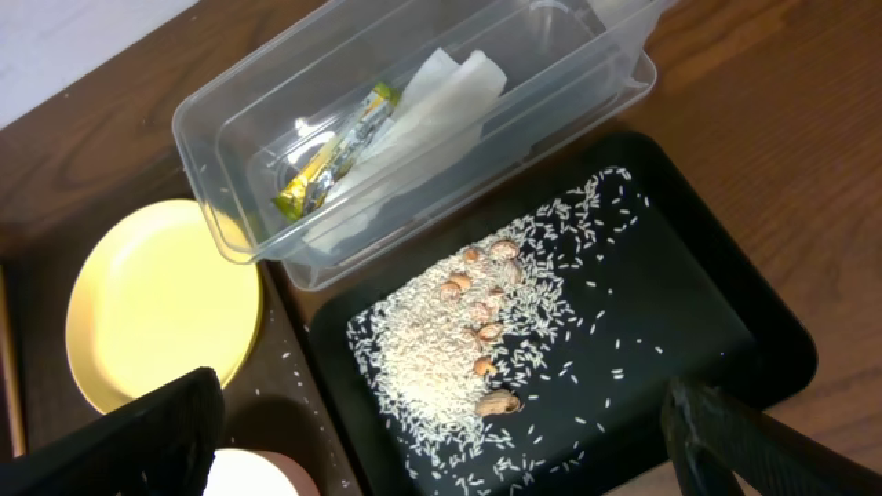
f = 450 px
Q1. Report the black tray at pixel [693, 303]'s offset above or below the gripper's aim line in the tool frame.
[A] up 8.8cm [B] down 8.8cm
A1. [B] down 8.8cm

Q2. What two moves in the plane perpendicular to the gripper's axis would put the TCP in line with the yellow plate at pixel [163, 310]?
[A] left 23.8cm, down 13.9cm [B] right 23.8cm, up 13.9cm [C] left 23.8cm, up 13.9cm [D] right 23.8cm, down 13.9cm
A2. [A] left 23.8cm, down 13.9cm

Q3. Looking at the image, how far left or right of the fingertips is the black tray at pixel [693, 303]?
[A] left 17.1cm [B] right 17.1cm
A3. [B] right 17.1cm

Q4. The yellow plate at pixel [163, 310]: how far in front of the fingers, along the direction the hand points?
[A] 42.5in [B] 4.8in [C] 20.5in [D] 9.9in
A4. [D] 9.9in

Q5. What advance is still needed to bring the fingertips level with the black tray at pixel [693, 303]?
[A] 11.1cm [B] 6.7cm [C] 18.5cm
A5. [C] 18.5cm

